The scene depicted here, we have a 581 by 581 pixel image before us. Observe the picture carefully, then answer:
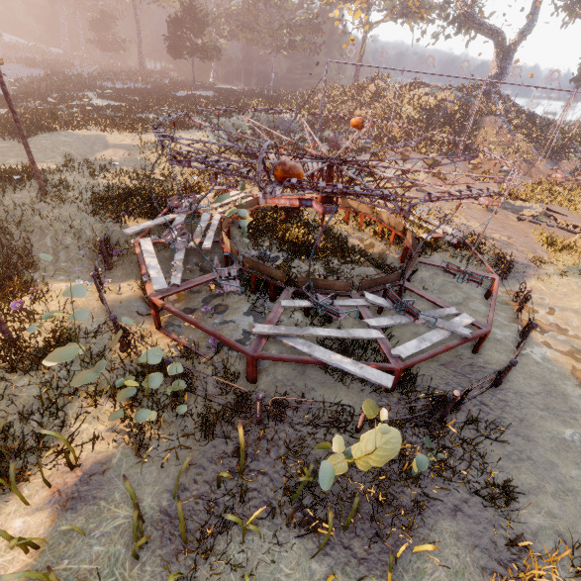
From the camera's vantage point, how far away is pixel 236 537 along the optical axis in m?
4.79

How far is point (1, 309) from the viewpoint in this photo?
27.0 ft

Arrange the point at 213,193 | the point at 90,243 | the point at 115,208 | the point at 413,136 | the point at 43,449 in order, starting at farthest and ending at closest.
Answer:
the point at 413,136 → the point at 213,193 → the point at 115,208 → the point at 90,243 → the point at 43,449

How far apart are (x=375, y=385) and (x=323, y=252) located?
5845 millimetres

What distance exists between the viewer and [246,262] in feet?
30.3

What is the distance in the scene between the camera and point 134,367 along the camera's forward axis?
282 inches

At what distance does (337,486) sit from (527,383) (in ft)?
18.7

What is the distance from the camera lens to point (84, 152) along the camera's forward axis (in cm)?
1817

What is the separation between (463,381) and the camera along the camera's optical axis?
7.68 metres

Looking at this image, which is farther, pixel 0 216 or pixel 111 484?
pixel 0 216

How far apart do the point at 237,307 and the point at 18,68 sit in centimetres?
5953

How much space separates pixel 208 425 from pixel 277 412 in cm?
139

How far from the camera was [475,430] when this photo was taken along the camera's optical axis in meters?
6.39

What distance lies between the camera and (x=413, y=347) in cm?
716

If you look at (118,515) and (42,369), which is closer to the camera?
(118,515)

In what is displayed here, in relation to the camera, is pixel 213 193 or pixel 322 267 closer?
pixel 322 267

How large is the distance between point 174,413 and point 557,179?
32086mm

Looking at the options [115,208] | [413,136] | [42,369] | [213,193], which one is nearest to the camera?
[42,369]

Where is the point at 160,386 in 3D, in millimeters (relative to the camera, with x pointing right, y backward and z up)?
(-2843, -6985, -2121)

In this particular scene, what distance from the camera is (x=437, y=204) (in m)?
17.2

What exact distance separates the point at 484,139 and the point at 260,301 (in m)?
32.9

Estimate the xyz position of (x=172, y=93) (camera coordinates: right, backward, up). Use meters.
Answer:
(-13.63, -37.82, 22.80)

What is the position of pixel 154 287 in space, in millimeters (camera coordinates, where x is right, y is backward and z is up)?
(-3440, -8157, 62)
